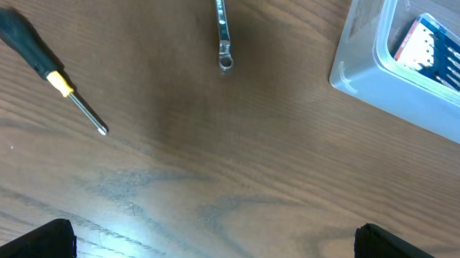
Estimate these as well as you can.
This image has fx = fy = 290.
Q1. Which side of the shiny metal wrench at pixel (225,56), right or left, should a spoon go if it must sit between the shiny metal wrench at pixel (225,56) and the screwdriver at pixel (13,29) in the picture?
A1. left

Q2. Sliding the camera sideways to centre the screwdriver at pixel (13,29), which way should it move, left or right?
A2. left

